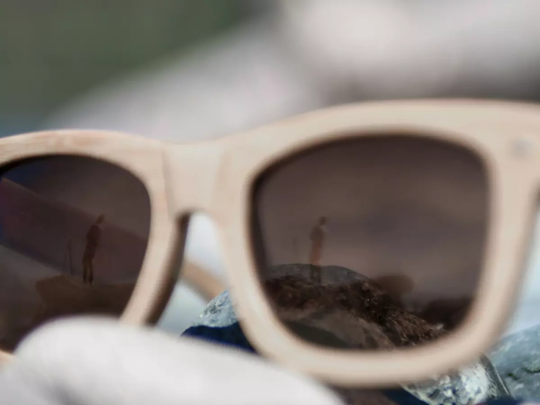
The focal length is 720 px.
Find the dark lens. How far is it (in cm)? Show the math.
Position in the image: (371, 239)
Edge pixels: (258, 267), (486, 211)
Apparent size = √((486 - 258)² + (267 - 211)²) = 235 px
True size ≈ 5.0 cm
Distance from the camera = focal length · true size / apparent size = 720 · 5.0 / 235 = 15.3 cm
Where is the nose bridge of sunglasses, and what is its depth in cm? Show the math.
Position in the image: (191, 176)
Edge pixels: (182, 214), (198, 143)
Apparent size = √((198 - 182)² + (214 - 143)²) = 73 px
True size ≈ 1.6 cm
Distance from the camera = focal length · true size / apparent size = 720 · 1.6 / 73 = 15.8 cm
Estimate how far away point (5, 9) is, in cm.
23.2
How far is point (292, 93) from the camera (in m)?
0.200
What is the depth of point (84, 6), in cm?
22.5
